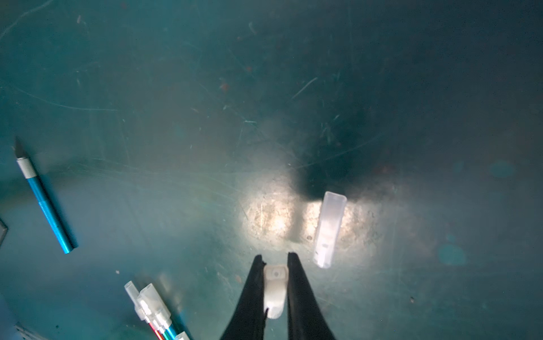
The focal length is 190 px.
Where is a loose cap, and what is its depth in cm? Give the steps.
Position in the image: (329, 229)
Endpoints: (316, 227), (339, 233)
Size in pixels = sqrt((339 - 316)**2 + (233 - 227)**2) = 24 px
True size ~ 1.3 cm
Distance from the camera = focal length * true size / size in pixels = 190 * 1.3 / 24 = 10.3 cm
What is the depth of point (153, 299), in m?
0.196
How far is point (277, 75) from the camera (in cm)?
9.7
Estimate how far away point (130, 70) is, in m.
0.125
